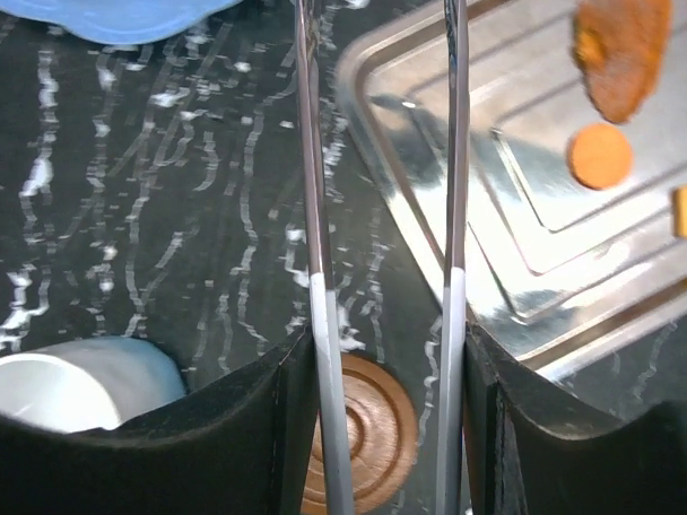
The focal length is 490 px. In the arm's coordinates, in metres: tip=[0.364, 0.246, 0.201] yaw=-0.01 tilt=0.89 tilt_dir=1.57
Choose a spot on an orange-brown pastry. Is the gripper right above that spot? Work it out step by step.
Orange-brown pastry: at (623, 27)
Going straight down, the gripper lands at: (403, 307)
Error right in the picture ~ 0.144 m
Error up in the picture ~ 0.179 m
Picture right, in the arm's axes = (cos(yaw), sin(yaw)) = (cos(-0.01), sin(-0.01)) = (1.000, -0.010)
Picture up, in the arm's axes = (-sin(yaw), cos(yaw)) = (0.010, 1.000)
Move = error right * picture right + error up * picture up = 0.144 * (1.000, -0.010) + 0.179 * (0.010, 1.000) = (0.146, 0.178) m
Target = tip + move = (0.364, 0.246) + (0.146, 0.178) = (0.510, 0.424) m
Length of the move = sqrt(0.146**2 + 0.178**2) = 0.230 m
Lined up (within 0.02 m)? 0.230 >= 0.02, so no
